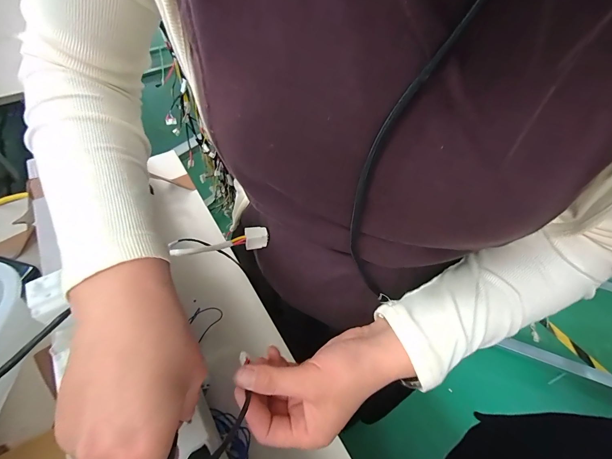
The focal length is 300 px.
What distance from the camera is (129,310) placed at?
17.6cm

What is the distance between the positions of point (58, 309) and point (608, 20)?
433mm

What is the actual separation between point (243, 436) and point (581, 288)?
0.346 meters

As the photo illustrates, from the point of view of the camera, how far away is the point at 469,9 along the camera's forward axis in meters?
0.122

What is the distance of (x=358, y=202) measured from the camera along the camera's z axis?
0.205m

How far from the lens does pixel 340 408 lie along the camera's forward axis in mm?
227

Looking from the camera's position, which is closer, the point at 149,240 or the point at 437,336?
the point at 149,240

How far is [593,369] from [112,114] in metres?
1.819

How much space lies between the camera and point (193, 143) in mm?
1005

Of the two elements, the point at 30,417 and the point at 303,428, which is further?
the point at 30,417

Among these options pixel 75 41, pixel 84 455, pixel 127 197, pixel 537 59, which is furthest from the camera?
pixel 75 41

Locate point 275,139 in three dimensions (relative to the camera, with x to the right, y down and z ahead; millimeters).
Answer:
(-19, -55, 185)

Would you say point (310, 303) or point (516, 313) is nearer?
point (516, 313)

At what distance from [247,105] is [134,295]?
5.10 inches

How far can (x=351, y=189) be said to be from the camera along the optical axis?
198 mm

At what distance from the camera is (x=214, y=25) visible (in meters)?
0.158

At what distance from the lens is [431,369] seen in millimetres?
235

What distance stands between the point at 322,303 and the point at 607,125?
262 millimetres

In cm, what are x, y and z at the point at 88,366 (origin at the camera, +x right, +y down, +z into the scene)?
(-11.8, 7.4, 16.6)

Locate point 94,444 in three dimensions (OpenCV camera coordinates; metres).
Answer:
(-0.106, 0.108, 0.156)

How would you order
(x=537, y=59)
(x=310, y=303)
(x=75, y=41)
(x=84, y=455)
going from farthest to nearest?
1. (x=310, y=303)
2. (x=75, y=41)
3. (x=84, y=455)
4. (x=537, y=59)

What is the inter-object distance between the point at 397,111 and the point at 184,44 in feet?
0.495

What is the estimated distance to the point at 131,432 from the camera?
15.8 centimetres
